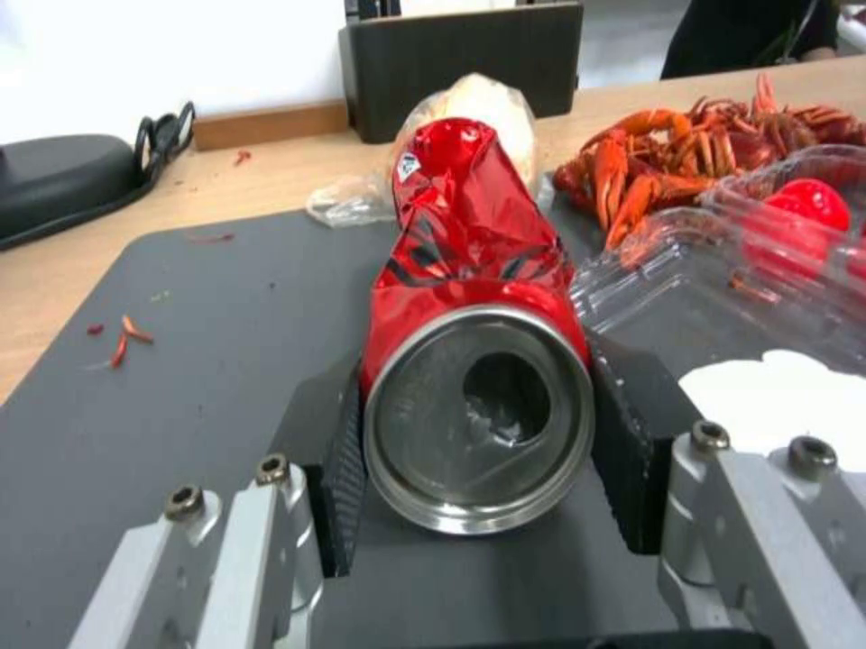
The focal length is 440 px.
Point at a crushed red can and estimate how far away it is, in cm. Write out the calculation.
Location: (479, 413)
Edge pixels: (370, 330), (579, 322)
Size in the image = sqrt((579 - 370)^2 + (330 - 322)^2) = 209 px
Actual size: about 5.2 cm
Depth = focal length * actual size / size in the image = 440 * 5.2 / 209 = 10.9 cm
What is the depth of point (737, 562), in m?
0.065
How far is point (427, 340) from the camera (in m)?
0.101
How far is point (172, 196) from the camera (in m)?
0.336
